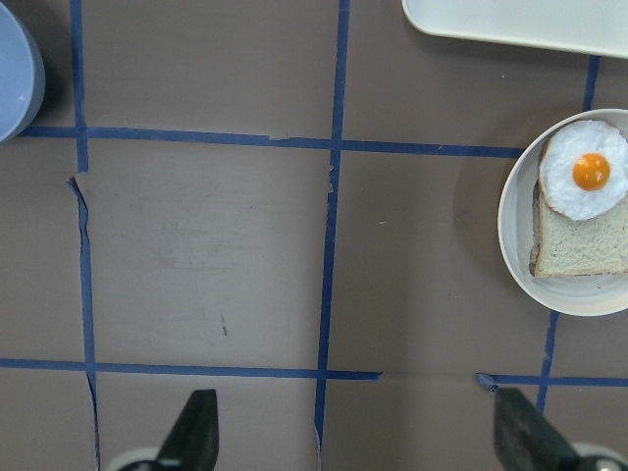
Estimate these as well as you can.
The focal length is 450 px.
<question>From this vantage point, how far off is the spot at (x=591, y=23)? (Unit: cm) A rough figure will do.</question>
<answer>approx. 42 cm</answer>
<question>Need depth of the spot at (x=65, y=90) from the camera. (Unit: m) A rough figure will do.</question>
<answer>approx. 0.42 m</answer>
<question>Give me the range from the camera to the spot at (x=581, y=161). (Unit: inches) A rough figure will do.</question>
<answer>approx. 16 in</answer>
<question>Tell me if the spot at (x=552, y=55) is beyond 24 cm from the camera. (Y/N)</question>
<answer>Y</answer>
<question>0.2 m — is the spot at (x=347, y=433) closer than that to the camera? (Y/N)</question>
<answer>N</answer>
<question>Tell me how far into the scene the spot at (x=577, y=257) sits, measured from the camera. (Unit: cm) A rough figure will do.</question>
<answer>approx. 44 cm</answer>
